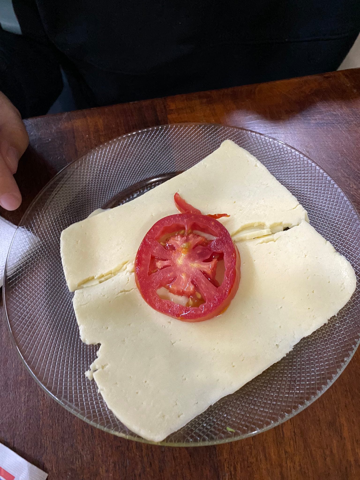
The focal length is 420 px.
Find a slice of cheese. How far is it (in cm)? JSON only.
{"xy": [217, 347], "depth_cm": 22.8}
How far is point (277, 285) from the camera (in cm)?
24.1
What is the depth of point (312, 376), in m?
0.221
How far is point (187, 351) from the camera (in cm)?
22.8
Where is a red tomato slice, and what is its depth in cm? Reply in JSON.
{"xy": [187, 266], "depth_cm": 24.2}
